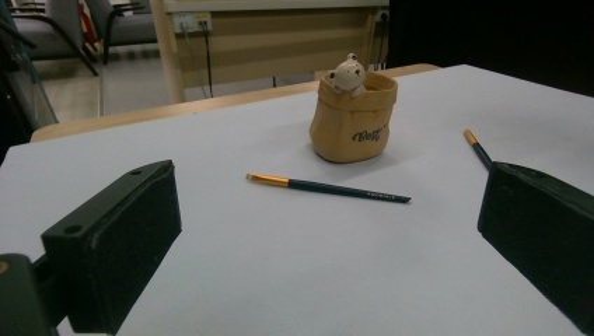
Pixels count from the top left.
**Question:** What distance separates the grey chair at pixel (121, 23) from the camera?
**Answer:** 316.4 centimetres.

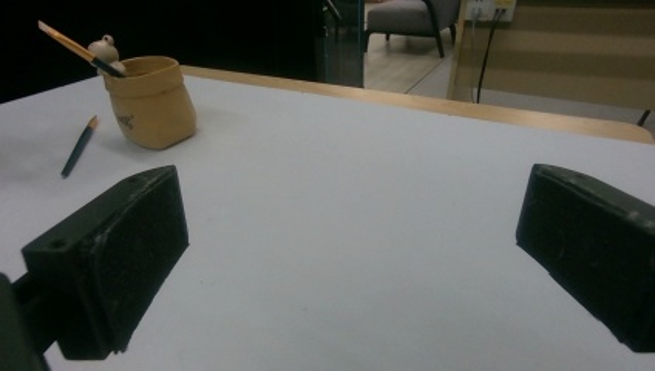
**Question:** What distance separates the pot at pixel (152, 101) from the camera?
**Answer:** 32.3 centimetres.

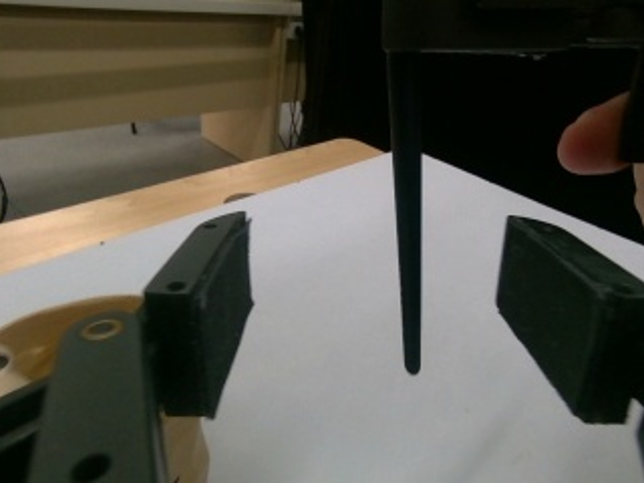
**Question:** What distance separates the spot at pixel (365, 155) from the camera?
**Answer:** 58.3 centimetres.

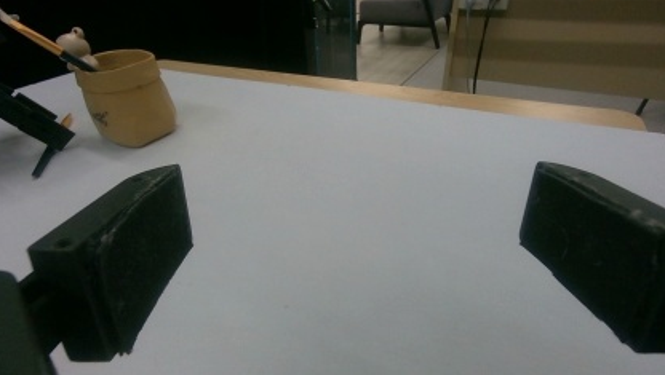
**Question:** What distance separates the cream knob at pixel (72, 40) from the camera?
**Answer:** 30.8 centimetres.

